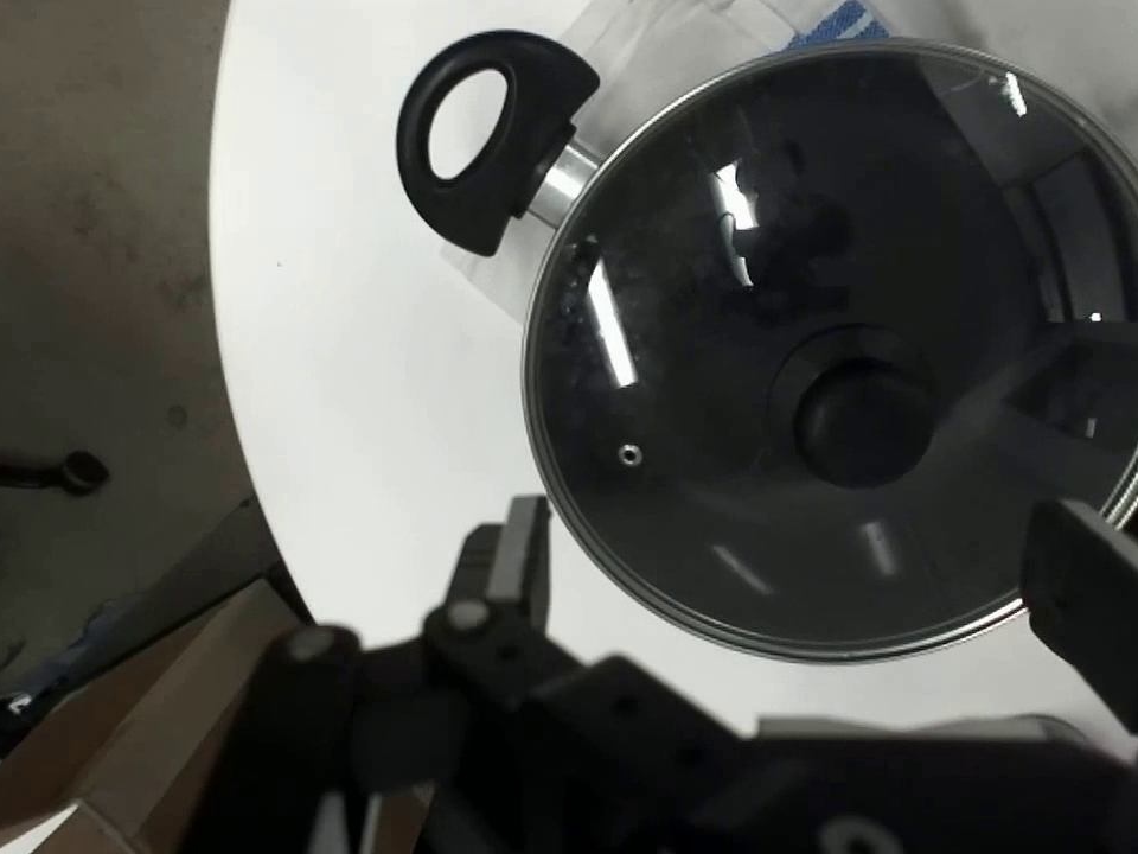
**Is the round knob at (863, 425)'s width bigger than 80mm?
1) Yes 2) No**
2)

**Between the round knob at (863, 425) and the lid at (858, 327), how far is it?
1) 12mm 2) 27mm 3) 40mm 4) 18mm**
3)

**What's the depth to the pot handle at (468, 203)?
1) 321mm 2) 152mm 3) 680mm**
1)

